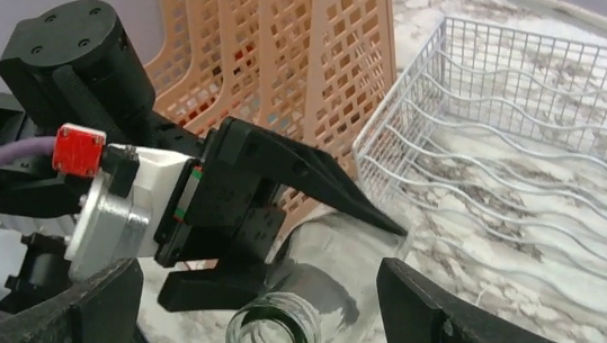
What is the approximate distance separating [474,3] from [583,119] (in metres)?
0.273

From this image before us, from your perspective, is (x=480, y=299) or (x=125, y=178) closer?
(x=125, y=178)

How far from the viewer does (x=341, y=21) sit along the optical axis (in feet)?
1.550

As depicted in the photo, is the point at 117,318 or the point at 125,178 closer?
the point at 117,318

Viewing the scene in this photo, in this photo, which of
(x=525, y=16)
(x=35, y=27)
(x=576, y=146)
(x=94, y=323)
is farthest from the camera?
(x=525, y=16)

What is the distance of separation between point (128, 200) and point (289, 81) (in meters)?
0.390

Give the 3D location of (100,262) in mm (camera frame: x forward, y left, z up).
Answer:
(207, 89, -40)

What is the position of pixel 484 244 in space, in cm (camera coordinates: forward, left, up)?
(53.5, -19.6, -8.0)

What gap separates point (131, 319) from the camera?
133mm

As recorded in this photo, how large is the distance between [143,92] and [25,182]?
10.2cm

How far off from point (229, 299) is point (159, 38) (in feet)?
1.939

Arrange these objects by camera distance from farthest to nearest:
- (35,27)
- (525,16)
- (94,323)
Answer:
(525,16) > (35,27) > (94,323)

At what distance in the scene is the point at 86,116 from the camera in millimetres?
259

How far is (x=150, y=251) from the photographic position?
0.251 metres

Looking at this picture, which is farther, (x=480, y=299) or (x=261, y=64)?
(x=261, y=64)

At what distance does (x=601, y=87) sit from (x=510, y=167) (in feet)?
0.555

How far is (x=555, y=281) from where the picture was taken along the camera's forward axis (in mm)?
496

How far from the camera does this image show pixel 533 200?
55.6cm

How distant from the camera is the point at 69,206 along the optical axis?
31.6 centimetres

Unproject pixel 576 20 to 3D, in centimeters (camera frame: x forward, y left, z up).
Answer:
(72.1, -38.3, 21.2)

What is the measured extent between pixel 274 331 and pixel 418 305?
0.078 metres

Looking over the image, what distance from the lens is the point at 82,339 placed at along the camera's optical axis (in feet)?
0.323

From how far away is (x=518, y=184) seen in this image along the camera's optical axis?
57.2cm
